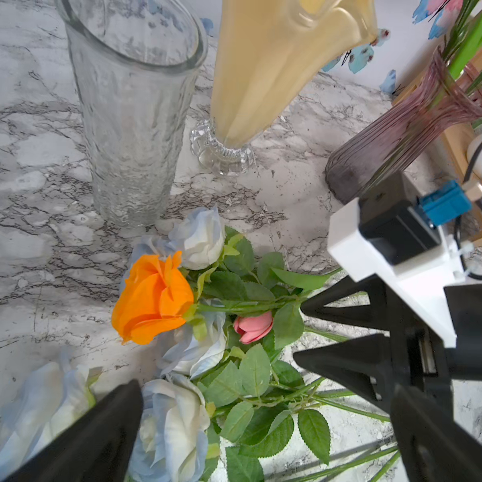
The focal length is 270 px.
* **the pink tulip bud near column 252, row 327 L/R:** left
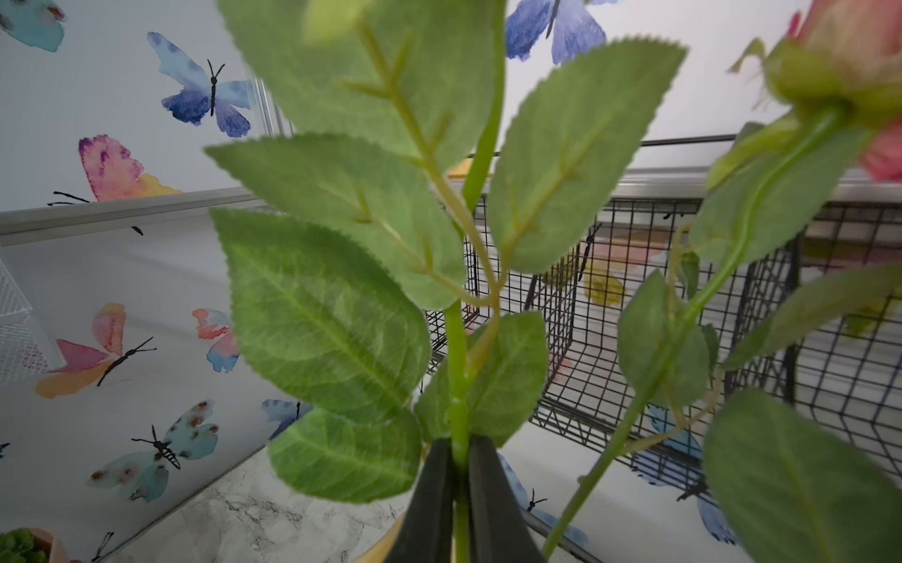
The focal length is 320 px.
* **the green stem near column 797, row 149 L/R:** right
